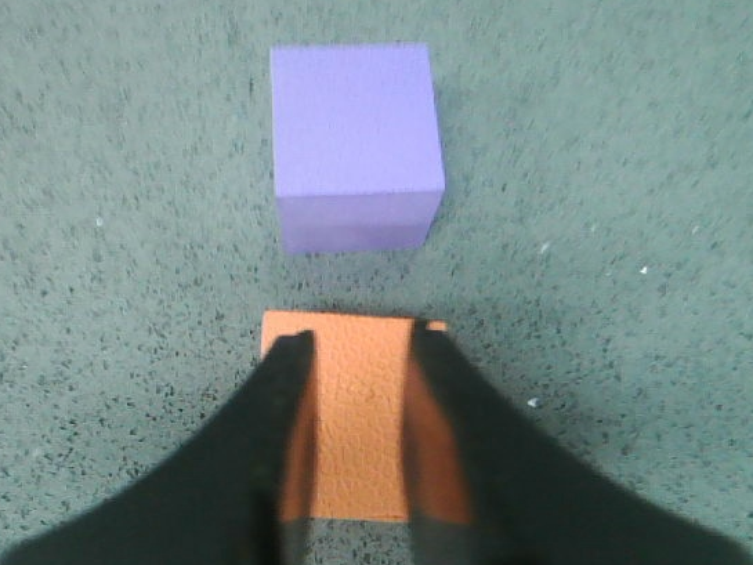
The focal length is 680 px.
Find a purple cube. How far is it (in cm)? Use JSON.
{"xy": [357, 152], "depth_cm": 24.1}
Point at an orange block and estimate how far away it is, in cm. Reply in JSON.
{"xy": [361, 350], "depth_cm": 21.4}
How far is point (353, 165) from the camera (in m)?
0.24
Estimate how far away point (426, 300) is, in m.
0.28
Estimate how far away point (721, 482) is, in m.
0.26
